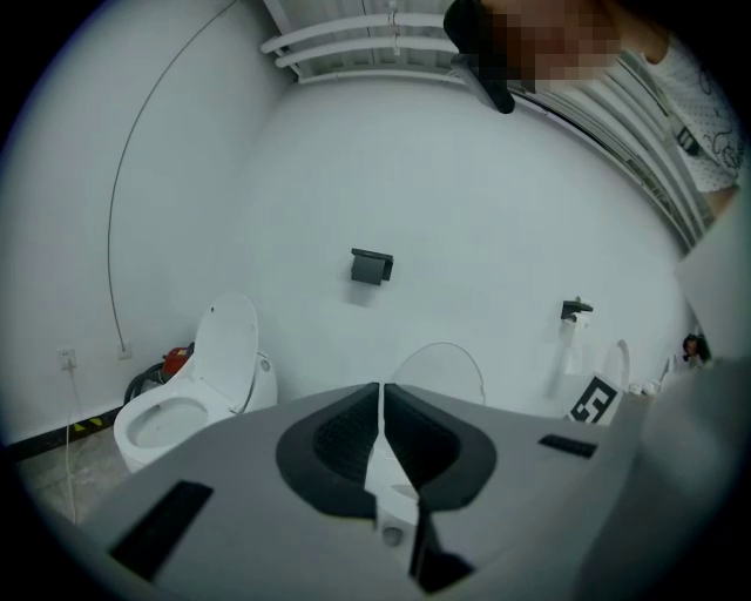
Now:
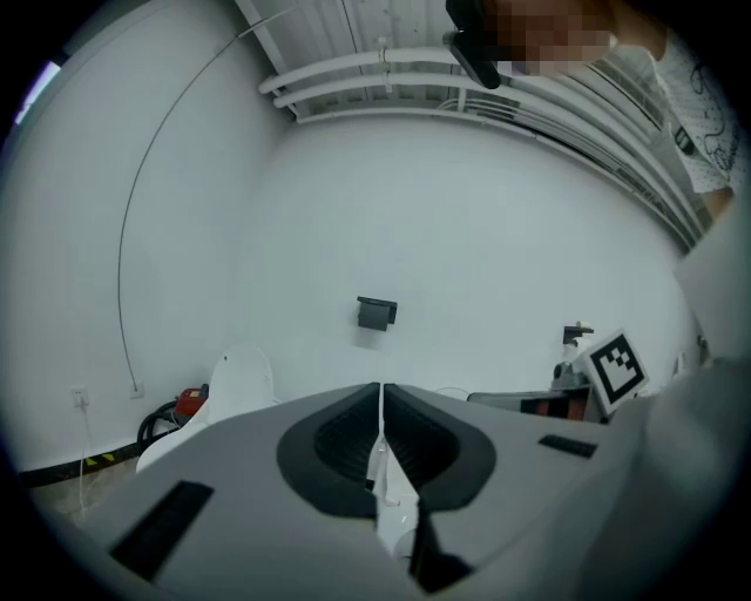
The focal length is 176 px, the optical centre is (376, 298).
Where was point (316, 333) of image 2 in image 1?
[308, 289]
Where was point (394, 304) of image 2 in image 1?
[390, 258]
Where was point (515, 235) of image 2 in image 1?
[519, 201]
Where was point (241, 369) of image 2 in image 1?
[227, 320]
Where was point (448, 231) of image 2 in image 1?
[450, 190]
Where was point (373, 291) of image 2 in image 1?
[369, 246]
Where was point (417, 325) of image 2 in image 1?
[412, 283]
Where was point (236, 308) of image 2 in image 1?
[228, 266]
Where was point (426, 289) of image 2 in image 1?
[424, 246]
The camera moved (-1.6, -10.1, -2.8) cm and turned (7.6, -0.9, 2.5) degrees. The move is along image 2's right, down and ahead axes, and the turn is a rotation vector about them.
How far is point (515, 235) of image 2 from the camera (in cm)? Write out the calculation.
In image 1: (519, 201)
Lens distortion: too large to triangulate
Depth by eye ≈ 79.7 cm
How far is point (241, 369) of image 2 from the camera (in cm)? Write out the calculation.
In image 1: (227, 320)
Lens distortion: too large to triangulate
Depth by eye ≈ 58.0 cm
